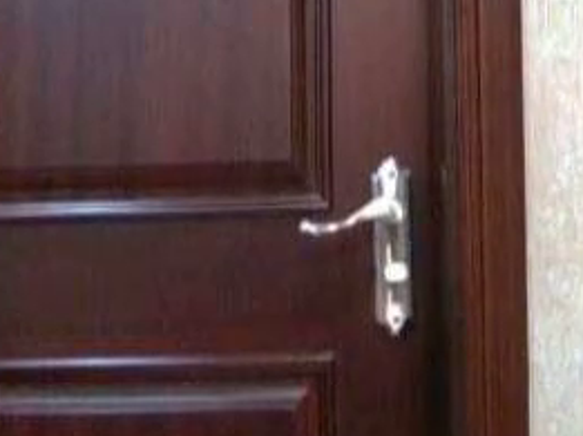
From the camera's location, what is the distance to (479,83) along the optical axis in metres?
0.73

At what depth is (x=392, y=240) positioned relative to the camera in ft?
2.69

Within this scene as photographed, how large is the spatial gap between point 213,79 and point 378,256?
24.5cm

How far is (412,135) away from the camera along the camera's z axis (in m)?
0.84

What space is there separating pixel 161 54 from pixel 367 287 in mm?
313

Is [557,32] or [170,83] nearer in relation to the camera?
[557,32]

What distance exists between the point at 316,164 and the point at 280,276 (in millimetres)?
104

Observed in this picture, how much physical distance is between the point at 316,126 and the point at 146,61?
0.21 m

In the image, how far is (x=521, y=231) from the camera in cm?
71.4

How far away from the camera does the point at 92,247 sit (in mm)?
849

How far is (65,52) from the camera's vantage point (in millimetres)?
869

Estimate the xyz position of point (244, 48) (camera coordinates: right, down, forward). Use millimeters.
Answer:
(-55, -146, 861)

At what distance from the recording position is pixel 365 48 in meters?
0.85

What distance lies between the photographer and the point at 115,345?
84.0 cm

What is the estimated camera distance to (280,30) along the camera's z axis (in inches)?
33.85

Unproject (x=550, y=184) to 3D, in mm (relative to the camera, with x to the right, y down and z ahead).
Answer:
(259, -24, 734)

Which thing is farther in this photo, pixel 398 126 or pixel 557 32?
pixel 398 126

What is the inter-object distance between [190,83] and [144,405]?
0.28 meters

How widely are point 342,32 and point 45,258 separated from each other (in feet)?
1.30

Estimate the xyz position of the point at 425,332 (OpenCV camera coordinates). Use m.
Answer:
(0.149, 0.097, 0.814)

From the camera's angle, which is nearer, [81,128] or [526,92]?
[526,92]
